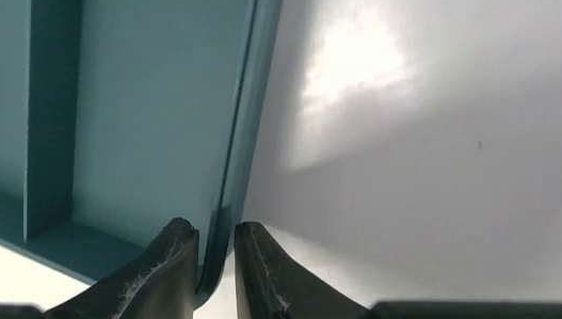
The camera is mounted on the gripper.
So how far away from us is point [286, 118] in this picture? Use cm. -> 14.7 centimeters.
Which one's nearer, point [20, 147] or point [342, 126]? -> Point [342, 126].
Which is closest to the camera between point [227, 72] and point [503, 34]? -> Point [503, 34].
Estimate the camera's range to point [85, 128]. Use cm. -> 16.7 centimeters.
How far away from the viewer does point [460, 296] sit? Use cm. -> 14.5 centimeters.
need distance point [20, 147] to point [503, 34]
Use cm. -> 17.7 centimeters.
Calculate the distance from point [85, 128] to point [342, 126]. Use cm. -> 9.6 centimeters.
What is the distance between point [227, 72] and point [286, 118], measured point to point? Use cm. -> 2.4 centimeters.
